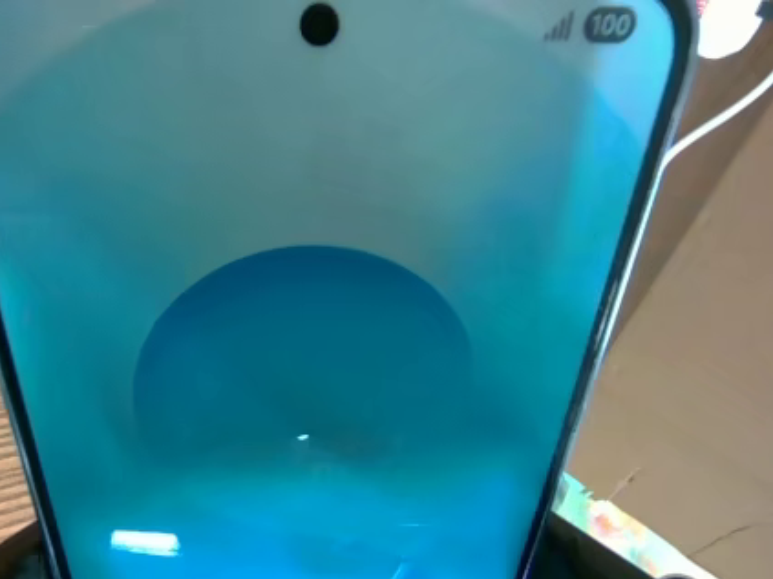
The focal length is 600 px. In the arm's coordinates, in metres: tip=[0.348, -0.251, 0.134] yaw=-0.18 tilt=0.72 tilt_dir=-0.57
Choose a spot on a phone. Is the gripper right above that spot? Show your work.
Phone: at (298, 198)
Spot straight below the gripper: (297, 539)
Gap right in the image ≈ 0.004 m
Gap up in the image ≈ 0.058 m
Image right, in the arm's axes = (cos(yaw), sin(yaw)) = (cos(-0.18), sin(-0.18)) = (0.984, -0.179)
Image up, in the arm's axes = (-sin(yaw), cos(yaw)) = (0.179, 0.984)
Move = gap right × image right + gap up × image up = 0.004 × (0.984, -0.179) + 0.058 × (0.179, 0.984) = (0.014, 0.056) m
Target = tip + move = (0.348, -0.251) + (0.014, 0.056) = (0.362, -0.195) m
Distance to move = √(0.014² + 0.056²) = 0.058 m
Lined up (within 0.02 m)? 0.058 ≥ 0.02, so no
